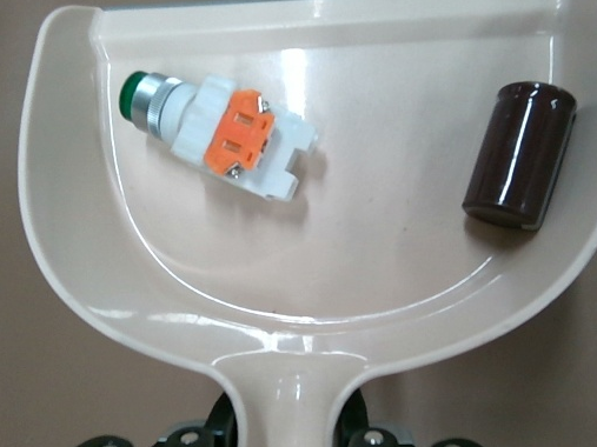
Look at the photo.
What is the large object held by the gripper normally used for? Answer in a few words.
Collecting swept-up dirt
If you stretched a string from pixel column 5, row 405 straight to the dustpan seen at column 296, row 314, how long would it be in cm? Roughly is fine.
About 27 centimeters
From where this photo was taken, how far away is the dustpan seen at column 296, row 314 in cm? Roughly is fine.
About 20 centimeters
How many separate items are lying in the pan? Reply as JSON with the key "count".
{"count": 2}
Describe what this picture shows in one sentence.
A shiny beige dustpan, held at its handle by a black gripper, carries a white push-button switch with a green end and an orange part, along with a dark brown cylinder.
